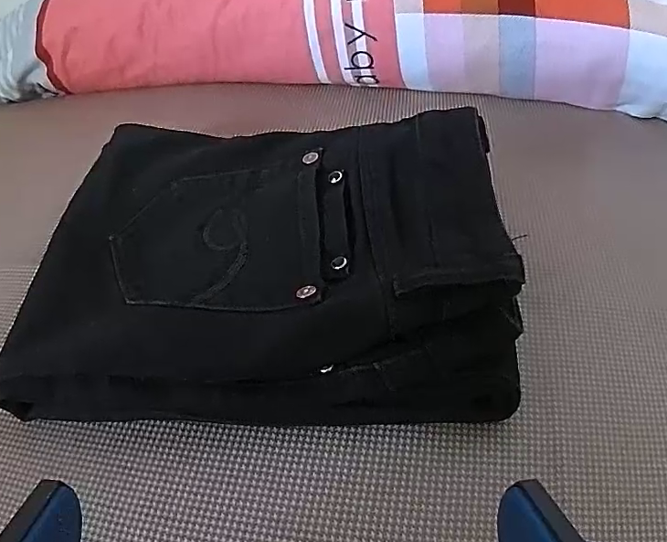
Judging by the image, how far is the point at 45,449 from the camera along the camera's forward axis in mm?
241

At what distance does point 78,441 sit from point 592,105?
18.64 inches

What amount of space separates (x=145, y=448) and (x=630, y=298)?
0.274 metres

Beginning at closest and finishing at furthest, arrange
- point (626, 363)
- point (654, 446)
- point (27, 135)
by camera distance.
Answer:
point (654, 446) < point (626, 363) < point (27, 135)

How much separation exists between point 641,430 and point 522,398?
63mm

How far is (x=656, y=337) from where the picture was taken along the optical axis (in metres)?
0.274

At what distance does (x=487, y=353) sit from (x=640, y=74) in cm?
32.9

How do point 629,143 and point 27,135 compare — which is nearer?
point 629,143

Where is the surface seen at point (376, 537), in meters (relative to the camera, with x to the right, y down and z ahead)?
(0.019, 0.105, 0.207)

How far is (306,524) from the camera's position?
21.3 centimetres

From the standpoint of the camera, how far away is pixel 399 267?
255 millimetres

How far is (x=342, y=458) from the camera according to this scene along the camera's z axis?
23.5 centimetres

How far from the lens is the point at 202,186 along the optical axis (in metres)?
0.341

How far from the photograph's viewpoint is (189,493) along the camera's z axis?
0.224 meters

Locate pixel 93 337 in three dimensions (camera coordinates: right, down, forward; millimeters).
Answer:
(-115, 31, 253)

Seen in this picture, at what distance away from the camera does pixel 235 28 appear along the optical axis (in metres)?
0.465

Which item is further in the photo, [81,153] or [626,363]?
[81,153]

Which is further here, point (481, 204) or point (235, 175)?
point (235, 175)

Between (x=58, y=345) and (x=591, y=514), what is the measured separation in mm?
258

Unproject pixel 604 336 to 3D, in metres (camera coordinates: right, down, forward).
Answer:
(0.146, 0.032, 0.277)

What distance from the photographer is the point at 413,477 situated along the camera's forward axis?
8.91 inches

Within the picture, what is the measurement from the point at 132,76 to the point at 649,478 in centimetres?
54.3

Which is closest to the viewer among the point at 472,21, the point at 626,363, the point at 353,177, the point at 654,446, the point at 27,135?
the point at 654,446
